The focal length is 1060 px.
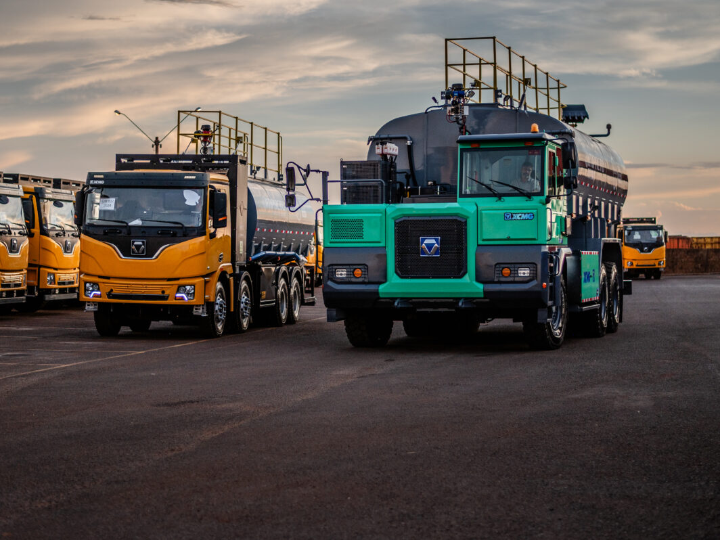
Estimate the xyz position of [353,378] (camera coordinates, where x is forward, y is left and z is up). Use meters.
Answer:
(13.01, 0.08, -1.33)

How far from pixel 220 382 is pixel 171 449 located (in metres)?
4.34

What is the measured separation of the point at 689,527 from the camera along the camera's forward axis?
235 inches

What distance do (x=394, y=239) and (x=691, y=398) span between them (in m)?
6.10

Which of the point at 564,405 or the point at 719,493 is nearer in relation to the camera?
the point at 719,493

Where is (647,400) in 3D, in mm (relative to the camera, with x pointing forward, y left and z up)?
(10929, -2945, -1343)

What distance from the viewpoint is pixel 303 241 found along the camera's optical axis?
87.2 feet

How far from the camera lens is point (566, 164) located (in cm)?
1676

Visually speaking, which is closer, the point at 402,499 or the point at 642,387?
the point at 402,499

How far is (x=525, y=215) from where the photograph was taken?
51.4 ft

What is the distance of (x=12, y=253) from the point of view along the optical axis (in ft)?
81.8

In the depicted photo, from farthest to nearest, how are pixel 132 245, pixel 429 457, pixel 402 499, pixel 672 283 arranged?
pixel 672 283 > pixel 132 245 > pixel 429 457 > pixel 402 499

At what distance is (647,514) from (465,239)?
385 inches

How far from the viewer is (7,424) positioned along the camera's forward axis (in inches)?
371

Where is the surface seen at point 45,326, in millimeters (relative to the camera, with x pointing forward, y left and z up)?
(22884, 6813, -1222)

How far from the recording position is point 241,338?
1966 centimetres

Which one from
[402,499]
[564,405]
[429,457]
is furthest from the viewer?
[564,405]

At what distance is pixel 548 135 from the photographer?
16.5 metres

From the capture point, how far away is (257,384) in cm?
1240

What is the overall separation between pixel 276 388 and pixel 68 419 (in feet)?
9.33

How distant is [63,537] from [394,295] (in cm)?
1071

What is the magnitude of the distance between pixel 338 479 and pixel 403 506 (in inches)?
33.0

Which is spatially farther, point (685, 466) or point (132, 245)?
point (132, 245)
